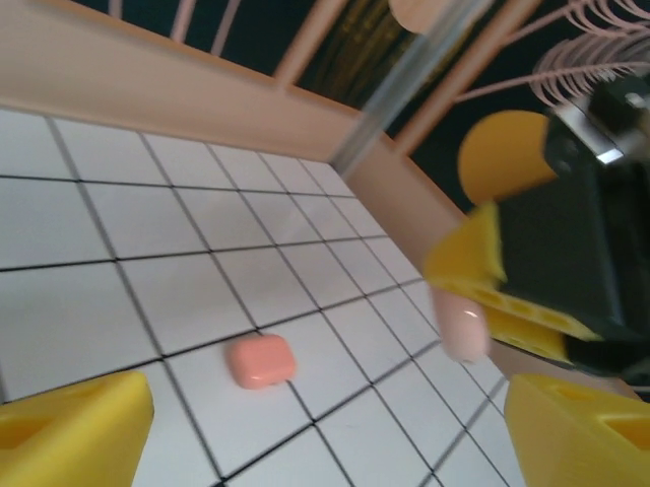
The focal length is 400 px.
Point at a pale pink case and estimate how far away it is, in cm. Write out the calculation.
Location: (463, 326)
Opposite edges: (438, 328), (485, 317)
Span in the image = √((485 - 438)² + (328 - 317)²) = 48 px
True span ≈ 1.9 cm
Depth = focal length · true span / span in the image = 400 · 1.9 / 48 = 15.8 cm
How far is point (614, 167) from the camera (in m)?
0.14
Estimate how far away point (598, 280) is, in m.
0.13
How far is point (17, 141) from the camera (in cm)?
37.4
